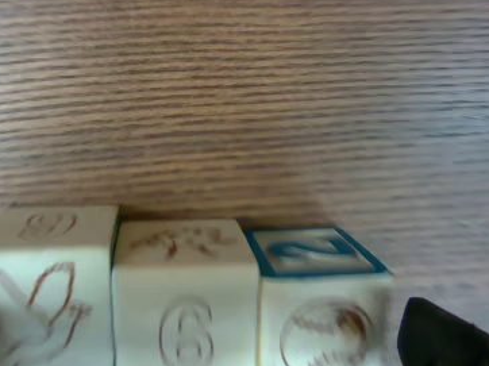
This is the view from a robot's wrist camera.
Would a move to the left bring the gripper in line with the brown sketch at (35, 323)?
yes
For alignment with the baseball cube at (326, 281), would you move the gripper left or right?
right
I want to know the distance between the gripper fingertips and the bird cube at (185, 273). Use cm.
1.3
